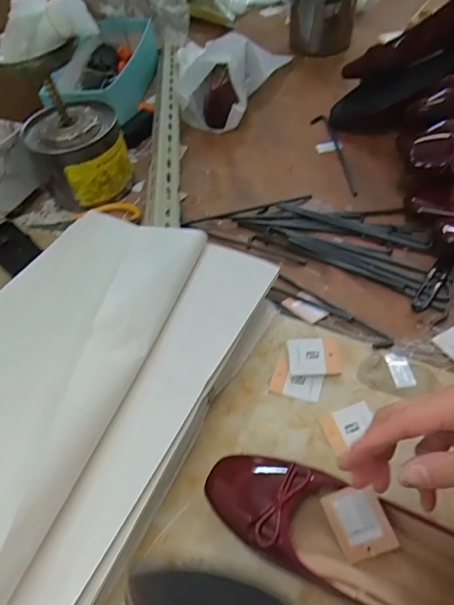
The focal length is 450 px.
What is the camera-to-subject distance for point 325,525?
0.37m

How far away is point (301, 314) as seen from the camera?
20.62 inches

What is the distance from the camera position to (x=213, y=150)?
0.77 meters

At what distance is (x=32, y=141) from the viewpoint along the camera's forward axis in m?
0.64

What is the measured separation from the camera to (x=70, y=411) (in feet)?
1.27

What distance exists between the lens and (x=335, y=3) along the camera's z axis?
820 mm

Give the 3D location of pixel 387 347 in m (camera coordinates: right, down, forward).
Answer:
(0.171, 0.048, 0.486)

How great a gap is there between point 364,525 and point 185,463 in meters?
0.17

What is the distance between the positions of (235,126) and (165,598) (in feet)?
2.35

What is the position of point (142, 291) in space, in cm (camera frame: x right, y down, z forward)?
(-8.1, -1.1, 43.7)

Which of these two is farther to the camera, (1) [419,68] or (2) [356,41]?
(2) [356,41]

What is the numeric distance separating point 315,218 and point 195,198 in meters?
0.18

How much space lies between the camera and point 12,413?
1.243 feet

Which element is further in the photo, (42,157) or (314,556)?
(42,157)

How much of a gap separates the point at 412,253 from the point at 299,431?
286 millimetres

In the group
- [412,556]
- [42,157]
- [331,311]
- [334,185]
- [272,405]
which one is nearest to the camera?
[412,556]

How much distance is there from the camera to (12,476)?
1.183 ft

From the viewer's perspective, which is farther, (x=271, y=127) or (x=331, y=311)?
(x=271, y=127)

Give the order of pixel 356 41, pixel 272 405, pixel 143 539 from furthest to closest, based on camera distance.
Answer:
pixel 356 41
pixel 272 405
pixel 143 539

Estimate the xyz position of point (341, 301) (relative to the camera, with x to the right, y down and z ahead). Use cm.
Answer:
(13.5, -0.1, 53.4)

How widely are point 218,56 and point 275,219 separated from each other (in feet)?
1.08

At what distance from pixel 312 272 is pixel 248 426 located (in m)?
0.22

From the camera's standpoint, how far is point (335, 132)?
0.76 meters
